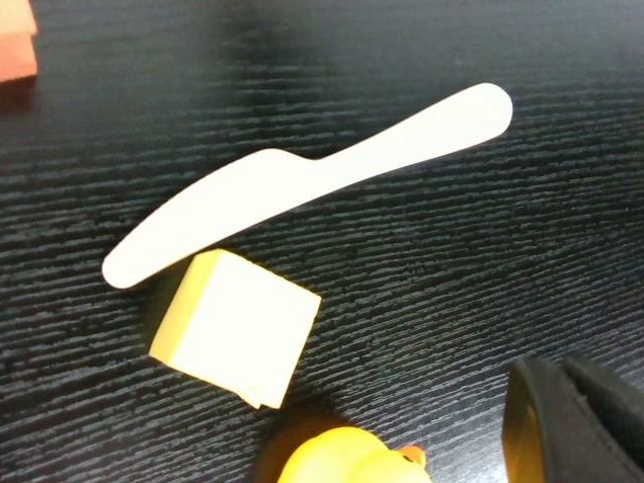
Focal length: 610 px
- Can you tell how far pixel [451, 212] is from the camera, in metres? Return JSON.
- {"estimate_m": 0.255}
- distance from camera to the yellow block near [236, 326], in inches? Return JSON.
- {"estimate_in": 6.7}
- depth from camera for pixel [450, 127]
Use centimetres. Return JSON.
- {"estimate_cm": 25.1}
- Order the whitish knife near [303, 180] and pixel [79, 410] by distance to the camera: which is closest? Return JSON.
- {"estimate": "pixel [79, 410]"}
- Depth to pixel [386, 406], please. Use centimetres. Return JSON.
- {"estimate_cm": 23.2}
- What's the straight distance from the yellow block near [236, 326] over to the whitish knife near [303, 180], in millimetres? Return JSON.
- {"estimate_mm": 70}
